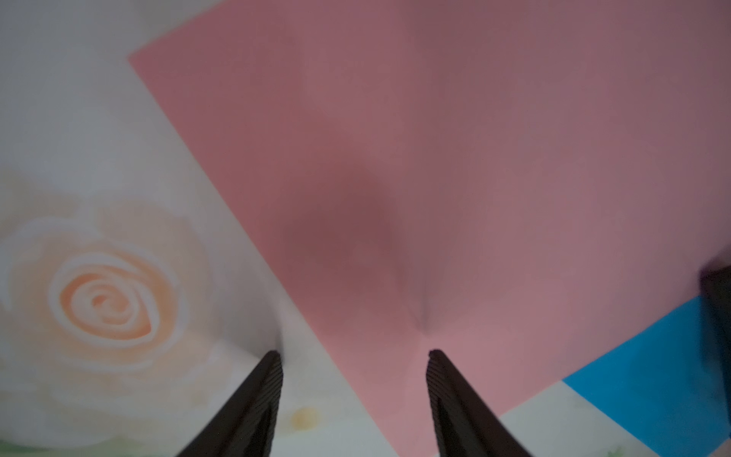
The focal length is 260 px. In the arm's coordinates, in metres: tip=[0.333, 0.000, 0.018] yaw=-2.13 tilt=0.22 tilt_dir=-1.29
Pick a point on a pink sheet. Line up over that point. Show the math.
Pink sheet: at (465, 165)
Where the gripper would land: (355, 349)
Offset right in the image ≈ 0.039 m
Offset up in the image ≈ 0.067 m
Image right, in the arm's axes = (cos(yaw), sin(yaw)) = (cos(-2.13), sin(-2.13)) = (-0.531, -0.848)
Image up, in the arm's axes = (-sin(yaw), cos(yaw)) = (0.848, -0.531)
Move = offset right · image right + offset up · image up = 0.039 · (-0.531, -0.848) + 0.067 · (0.848, -0.531) = (0.036, -0.069) m
Goal = tip + move = (0.333, 0.000) + (0.036, -0.069) = (0.369, -0.069) m
Distance to move = √(0.036² + (-0.069)²) = 0.078 m
Already lined up (within 0.02 m)? 0.078 ≥ 0.02, so no
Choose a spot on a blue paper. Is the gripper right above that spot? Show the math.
Blue paper: at (653, 384)
Where the gripper would land: (355, 349)
Offset right in the image ≈ 0.165 m
Offset up in the image ≈ -0.047 m
Image right, in the arm's axes = (cos(yaw), sin(yaw)) = (cos(-2.13), sin(-2.13)) = (-0.531, -0.848)
Image up, in the arm's axes = (-sin(yaw), cos(yaw)) = (0.848, -0.531)
Move = offset right · image right + offset up · image up = 0.165 · (-0.531, -0.848) + (-0.047) · (0.848, -0.531) = (-0.127, -0.115) m
Goal = tip + move = (0.333, 0.000) + (-0.127, -0.115) = (0.206, -0.115) m
Distance to move = √((-0.127)² + (-0.115)²) = 0.171 m
Lined up (within 0.02 m)? 0.171 ≥ 0.02, so no
